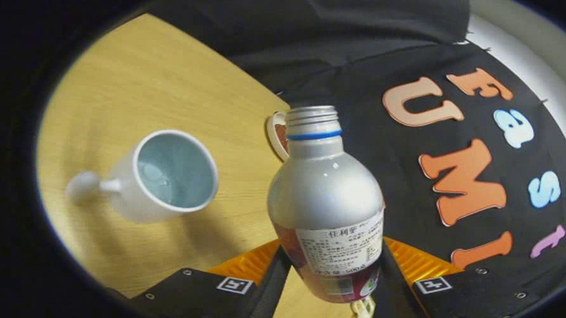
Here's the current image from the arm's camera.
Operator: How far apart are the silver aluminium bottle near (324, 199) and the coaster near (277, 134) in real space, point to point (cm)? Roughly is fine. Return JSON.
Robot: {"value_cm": 46}
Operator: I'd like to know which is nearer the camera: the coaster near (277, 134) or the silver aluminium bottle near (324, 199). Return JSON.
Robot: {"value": "silver aluminium bottle"}
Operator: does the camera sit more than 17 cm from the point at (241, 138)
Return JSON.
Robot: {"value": true}
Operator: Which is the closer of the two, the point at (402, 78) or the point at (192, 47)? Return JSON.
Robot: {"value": "point at (192, 47)"}
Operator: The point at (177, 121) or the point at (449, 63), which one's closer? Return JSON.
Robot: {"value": "point at (177, 121)"}
